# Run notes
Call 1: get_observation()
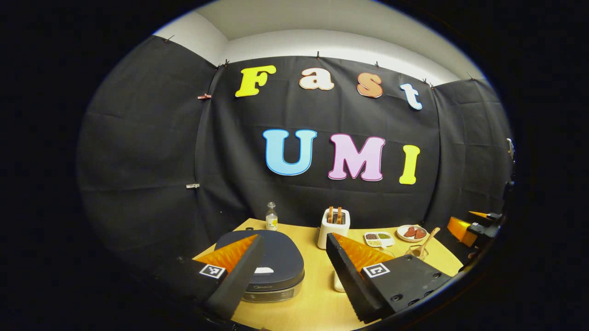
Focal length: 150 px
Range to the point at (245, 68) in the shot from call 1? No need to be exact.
89 centimetres
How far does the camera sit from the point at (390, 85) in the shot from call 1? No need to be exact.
70 centimetres
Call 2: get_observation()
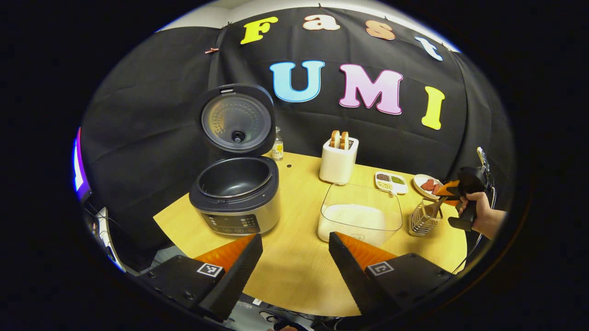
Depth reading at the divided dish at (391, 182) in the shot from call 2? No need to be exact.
55 centimetres
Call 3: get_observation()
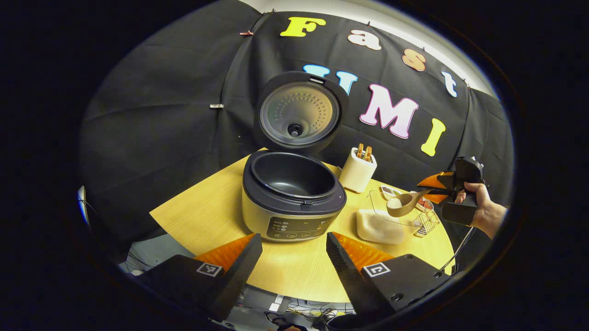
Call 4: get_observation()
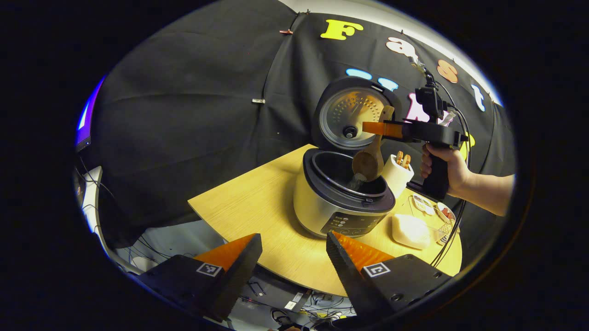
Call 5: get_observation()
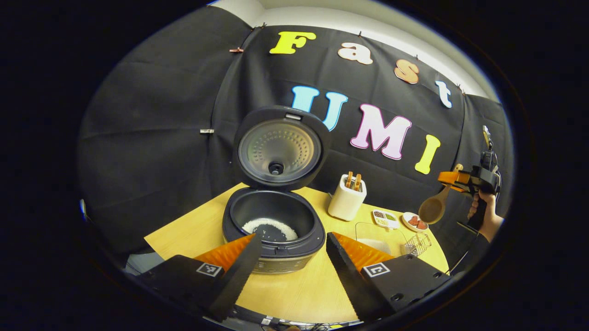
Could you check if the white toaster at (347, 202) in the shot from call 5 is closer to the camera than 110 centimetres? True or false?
true
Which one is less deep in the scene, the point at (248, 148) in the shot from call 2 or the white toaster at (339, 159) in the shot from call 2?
the point at (248, 148) in the shot from call 2
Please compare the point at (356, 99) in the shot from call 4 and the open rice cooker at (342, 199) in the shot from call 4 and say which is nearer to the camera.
the open rice cooker at (342, 199) in the shot from call 4
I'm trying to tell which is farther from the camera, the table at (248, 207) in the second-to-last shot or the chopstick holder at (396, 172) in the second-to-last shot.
the chopstick holder
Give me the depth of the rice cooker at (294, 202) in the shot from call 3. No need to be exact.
25 centimetres
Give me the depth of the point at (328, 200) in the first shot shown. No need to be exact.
84 centimetres
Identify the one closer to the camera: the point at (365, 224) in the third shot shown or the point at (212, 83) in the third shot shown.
the point at (365, 224) in the third shot shown
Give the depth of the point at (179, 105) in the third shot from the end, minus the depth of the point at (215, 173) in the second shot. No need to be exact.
12 centimetres
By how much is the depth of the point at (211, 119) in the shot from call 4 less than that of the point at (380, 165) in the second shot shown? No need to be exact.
11 centimetres
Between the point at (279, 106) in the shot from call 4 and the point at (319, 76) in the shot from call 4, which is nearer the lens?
the point at (319, 76) in the shot from call 4
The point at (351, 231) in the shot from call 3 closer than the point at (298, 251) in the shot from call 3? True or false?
false
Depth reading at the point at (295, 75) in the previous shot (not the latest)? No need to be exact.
81 centimetres
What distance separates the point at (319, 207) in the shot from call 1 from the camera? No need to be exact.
84 centimetres
